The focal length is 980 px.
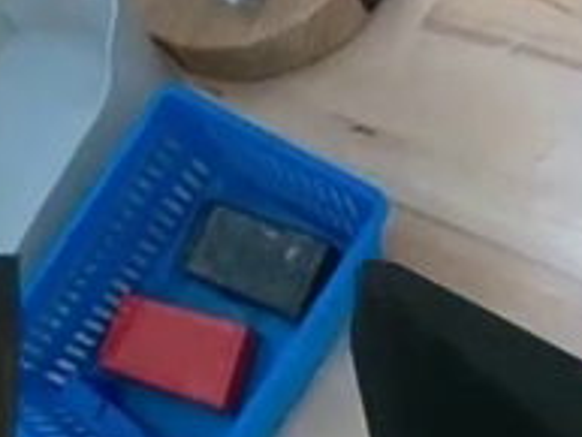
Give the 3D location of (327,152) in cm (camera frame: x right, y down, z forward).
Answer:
(1.4, -3.0, 43.7)

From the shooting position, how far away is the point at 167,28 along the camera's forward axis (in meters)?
0.449

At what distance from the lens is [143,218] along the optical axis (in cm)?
42.5

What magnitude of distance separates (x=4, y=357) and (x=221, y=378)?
31.0 centimetres

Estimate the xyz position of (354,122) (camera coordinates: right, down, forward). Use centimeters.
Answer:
(2.6, -4.3, 43.9)

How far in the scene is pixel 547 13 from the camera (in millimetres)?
425

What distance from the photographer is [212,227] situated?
0.422 m

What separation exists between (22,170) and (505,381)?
1.436 feet

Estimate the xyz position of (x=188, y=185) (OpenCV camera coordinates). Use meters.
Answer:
(-0.047, -0.015, 0.436)

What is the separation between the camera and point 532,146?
1.341 ft

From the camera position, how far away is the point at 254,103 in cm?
45.8

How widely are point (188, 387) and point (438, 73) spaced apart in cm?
16.9

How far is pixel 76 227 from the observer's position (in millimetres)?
398

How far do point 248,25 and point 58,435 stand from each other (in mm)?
193

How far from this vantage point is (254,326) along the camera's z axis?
0.418m

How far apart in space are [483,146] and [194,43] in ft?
0.433

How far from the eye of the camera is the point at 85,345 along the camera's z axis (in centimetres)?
42.9
